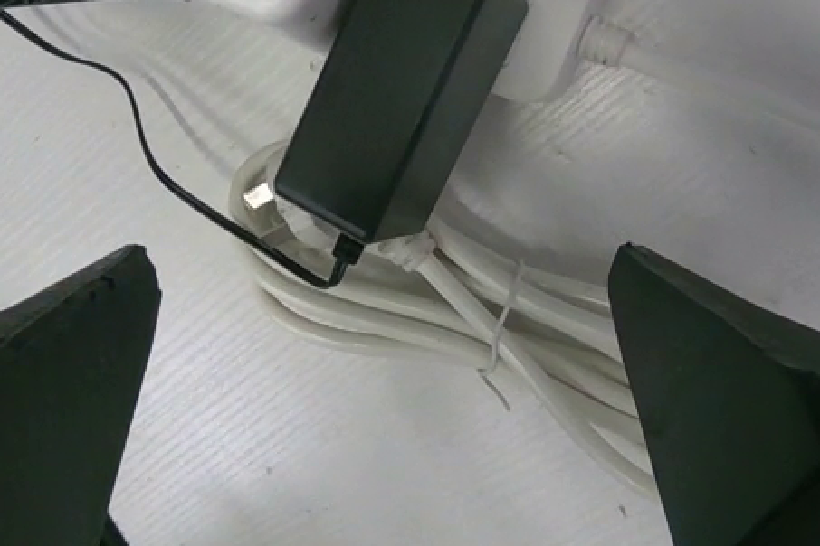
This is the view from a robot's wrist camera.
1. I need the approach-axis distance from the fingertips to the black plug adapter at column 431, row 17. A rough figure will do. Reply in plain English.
Ignoring sideways offset, the black plug adapter at column 431, row 17 is ahead of the fingertips along the gripper's pointing direction by 0.06 m.
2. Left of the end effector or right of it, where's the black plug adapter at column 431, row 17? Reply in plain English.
To grasp the black plug adapter at column 431, row 17, the jaws have to slide right.
